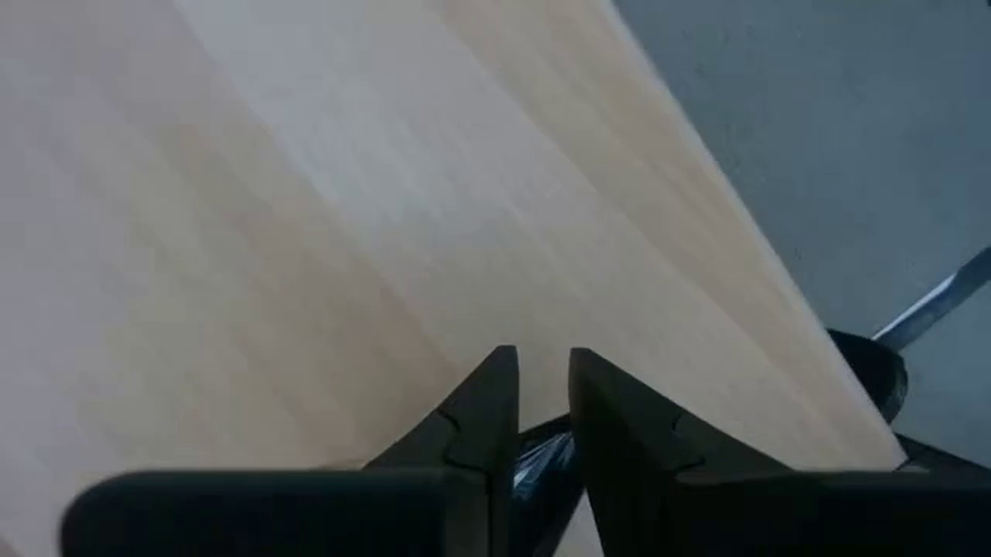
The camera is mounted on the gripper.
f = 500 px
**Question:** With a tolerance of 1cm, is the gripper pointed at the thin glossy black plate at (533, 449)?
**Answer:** nope

